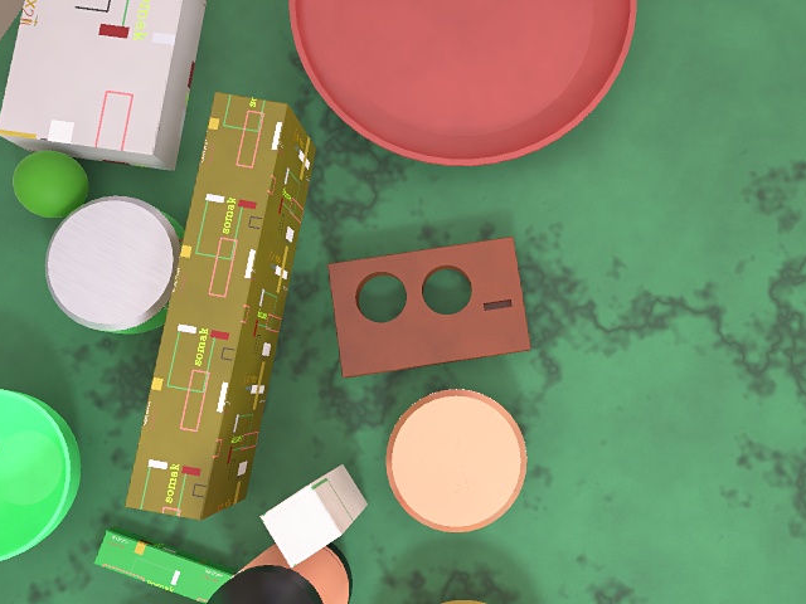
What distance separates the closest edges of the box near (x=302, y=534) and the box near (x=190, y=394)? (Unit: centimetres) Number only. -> 3.5
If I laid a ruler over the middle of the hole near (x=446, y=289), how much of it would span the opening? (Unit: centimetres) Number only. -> 3.2
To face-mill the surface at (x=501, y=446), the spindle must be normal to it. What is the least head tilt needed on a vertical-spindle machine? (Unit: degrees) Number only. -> 0
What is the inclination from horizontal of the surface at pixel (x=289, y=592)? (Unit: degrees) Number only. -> 58
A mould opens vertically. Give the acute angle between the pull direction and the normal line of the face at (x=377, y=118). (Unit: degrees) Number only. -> 24
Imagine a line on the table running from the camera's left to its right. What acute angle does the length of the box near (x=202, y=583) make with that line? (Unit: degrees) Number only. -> 19
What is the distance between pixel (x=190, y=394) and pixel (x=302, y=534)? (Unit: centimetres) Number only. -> 9.8
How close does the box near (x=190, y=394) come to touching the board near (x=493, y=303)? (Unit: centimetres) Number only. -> 2.6
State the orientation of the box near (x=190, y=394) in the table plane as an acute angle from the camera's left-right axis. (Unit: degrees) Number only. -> 80
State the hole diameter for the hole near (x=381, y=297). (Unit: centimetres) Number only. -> 3.3
